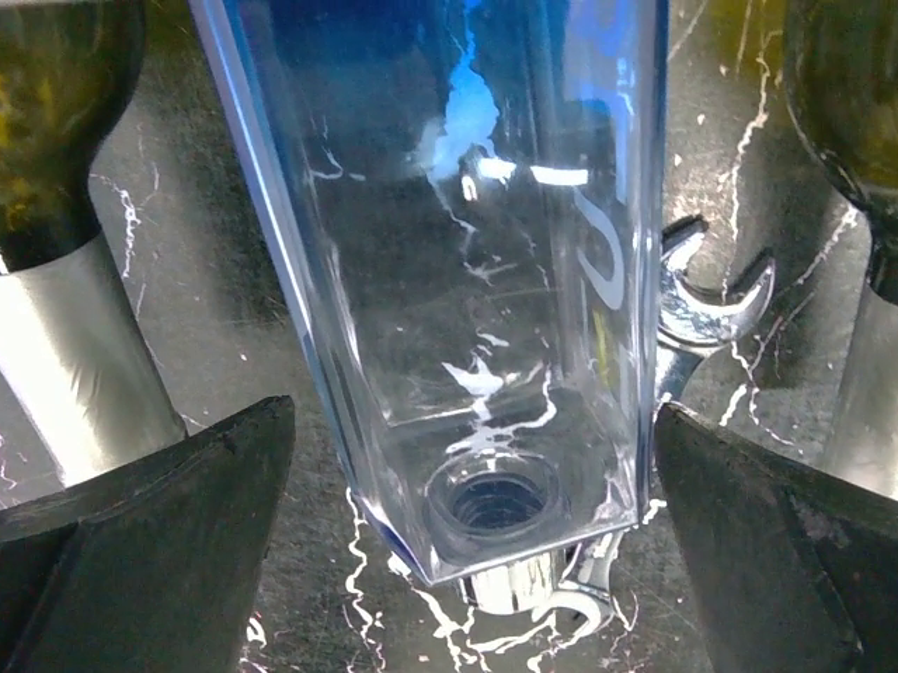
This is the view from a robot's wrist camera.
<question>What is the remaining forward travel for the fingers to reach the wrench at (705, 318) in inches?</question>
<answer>1.2 inches</answer>
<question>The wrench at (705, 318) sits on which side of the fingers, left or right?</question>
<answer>Right</answer>
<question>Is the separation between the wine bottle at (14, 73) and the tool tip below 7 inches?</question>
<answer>Yes</answer>
